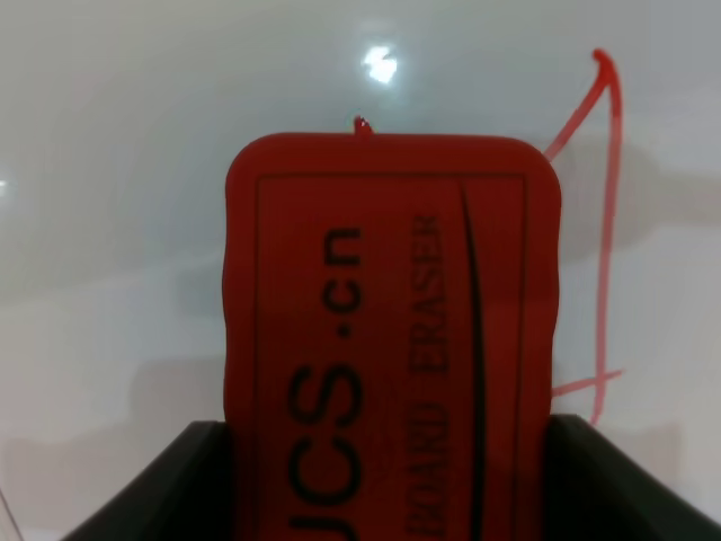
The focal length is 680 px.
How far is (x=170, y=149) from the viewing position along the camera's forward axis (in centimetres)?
16.2

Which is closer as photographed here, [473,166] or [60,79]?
[473,166]

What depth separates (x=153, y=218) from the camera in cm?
16.5

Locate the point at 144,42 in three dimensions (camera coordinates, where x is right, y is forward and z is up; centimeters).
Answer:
(-5.1, 15.7, 5.3)

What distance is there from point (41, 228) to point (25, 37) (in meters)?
0.043

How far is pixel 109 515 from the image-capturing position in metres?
0.089

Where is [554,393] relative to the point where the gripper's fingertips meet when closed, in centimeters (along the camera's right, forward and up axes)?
(4.5, 5.3, 0.0)

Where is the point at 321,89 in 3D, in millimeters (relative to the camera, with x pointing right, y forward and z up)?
(-11, 160, 43)

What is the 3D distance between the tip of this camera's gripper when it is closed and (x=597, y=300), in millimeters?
76

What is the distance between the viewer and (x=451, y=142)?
111mm

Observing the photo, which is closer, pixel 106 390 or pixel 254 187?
pixel 254 187

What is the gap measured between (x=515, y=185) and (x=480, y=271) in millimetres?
15

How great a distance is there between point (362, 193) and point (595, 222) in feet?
0.261

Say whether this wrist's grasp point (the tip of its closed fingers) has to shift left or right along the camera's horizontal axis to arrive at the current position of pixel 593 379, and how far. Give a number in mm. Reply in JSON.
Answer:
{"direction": "right", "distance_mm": 54}

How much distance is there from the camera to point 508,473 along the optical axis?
0.113 meters

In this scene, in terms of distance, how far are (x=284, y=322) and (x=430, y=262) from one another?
26mm

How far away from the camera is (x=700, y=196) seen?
0.546 feet

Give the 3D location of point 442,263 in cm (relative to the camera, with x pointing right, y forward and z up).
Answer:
(1.2, 11.2, 0.2)

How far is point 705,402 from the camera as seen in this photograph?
177 millimetres

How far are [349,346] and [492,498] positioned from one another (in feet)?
0.113

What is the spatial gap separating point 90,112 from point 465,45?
3.47 inches

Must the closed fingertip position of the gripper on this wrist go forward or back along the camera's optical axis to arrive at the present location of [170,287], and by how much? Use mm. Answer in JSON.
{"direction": "forward", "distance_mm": 44}

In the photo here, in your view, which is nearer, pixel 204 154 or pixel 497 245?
pixel 497 245

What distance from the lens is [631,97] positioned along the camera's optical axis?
16.1 centimetres

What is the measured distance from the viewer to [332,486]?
114mm
